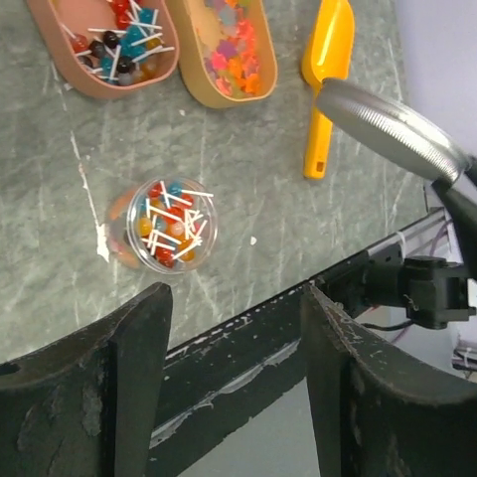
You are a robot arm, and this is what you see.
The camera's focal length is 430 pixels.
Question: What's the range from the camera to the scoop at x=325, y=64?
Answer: 53.0 cm

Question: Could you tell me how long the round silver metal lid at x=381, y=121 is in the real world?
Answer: 7.4 cm

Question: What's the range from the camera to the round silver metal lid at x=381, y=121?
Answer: 18.2 cm

